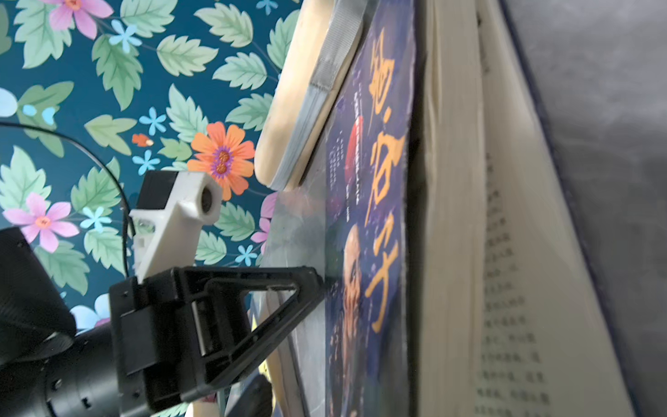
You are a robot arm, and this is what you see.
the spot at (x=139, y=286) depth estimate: 163 mm
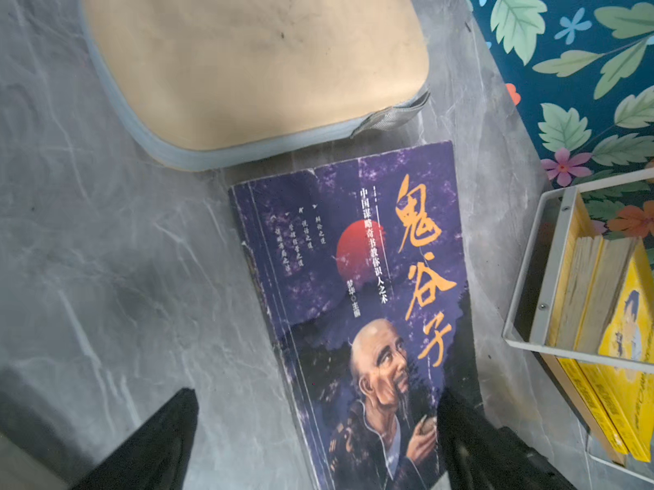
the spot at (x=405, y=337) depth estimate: 181 mm
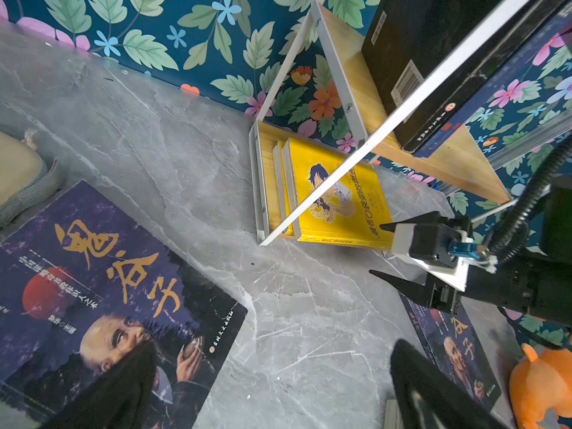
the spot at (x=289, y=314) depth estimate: 319 mm
